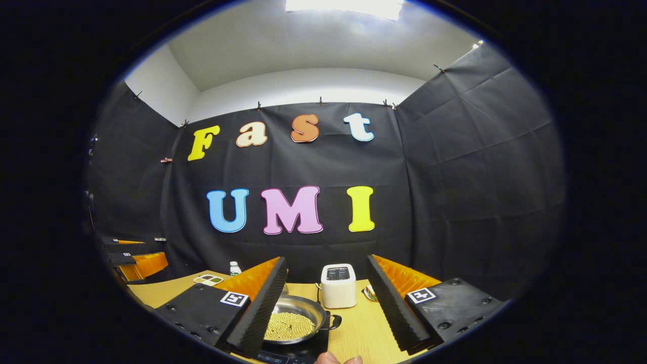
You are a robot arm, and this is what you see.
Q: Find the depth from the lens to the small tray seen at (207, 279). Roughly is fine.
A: The small tray seen at (207, 279) sits 0.64 m from the camera.
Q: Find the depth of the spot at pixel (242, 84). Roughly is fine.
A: The spot at pixel (242, 84) sits 1.35 m from the camera.
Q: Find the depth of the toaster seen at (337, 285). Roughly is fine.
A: The toaster seen at (337, 285) sits 0.46 m from the camera.
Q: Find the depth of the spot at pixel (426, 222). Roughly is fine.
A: The spot at pixel (426, 222) sits 0.86 m from the camera.
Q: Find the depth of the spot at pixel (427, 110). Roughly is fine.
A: The spot at pixel (427, 110) sits 0.83 m from the camera.
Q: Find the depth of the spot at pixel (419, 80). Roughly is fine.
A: The spot at pixel (419, 80) sits 1.58 m from the camera.
